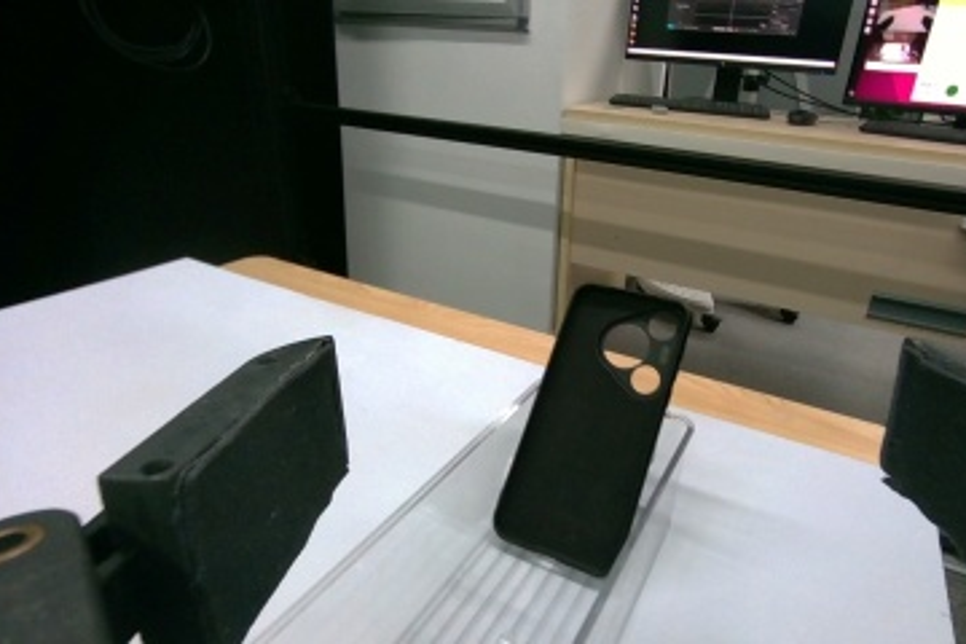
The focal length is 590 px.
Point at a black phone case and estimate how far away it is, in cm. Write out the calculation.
Pixel: (578, 470)
Endpoints: (550, 553), (643, 296)
Size in pixels = √((643 - 550)² + (553 - 296)²) = 273 px
Real size ≈ 16.1 cm
Distance = focal length · real size / size in pixels = 590 · 16.1 / 273 = 34.8 cm
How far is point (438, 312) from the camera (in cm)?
66.6
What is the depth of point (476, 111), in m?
1.584
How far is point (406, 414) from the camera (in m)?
0.448
